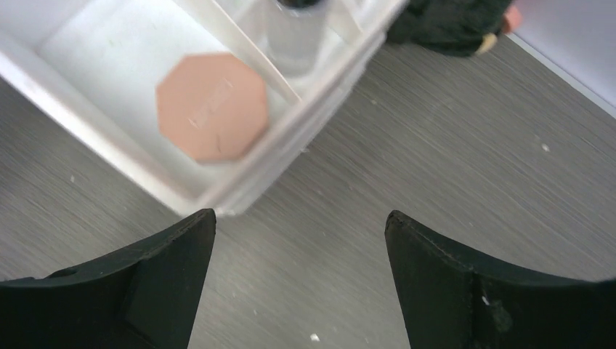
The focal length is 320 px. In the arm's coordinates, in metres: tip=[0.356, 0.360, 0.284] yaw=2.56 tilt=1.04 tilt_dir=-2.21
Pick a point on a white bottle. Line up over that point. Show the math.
White bottle: at (296, 17)
Going straight down, the gripper lands at: (282, 224)
Offset right in the picture ~ 0.000 m
Offset up in the picture ~ 0.105 m
Picture right, in the arm's axes = (cos(yaw), sin(yaw)) = (cos(2.56), sin(2.56)) = (-0.836, 0.549)
Picture up, in the arm's axes = (-sin(yaw), cos(yaw)) = (-0.549, -0.836)
Move = offset right * picture right + offset up * picture up = 0.000 * (-0.836, 0.549) + 0.105 * (-0.549, -0.836) = (-0.058, -0.088) m
New position = tip + move = (0.356, 0.360) + (-0.058, -0.088) = (0.298, 0.272) m
Length of the move = sqrt((-0.058)**2 + (-0.088)**2) = 0.105 m
Lined up before moving (within 0.02 m)? 0.105 >= 0.02, so no
